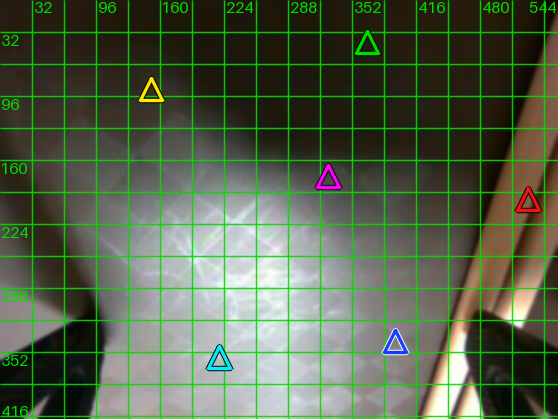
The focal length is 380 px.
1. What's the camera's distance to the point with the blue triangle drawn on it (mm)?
110
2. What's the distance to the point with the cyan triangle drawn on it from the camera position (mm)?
108
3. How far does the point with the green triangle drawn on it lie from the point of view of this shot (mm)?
68
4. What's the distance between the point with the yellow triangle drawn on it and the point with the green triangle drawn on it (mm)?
40
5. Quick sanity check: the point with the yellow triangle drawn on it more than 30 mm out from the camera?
Yes
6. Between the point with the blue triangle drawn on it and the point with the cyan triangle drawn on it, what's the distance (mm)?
52
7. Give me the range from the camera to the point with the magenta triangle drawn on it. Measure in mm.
81
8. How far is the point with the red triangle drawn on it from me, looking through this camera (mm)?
85
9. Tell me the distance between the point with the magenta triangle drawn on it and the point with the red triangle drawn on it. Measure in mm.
47
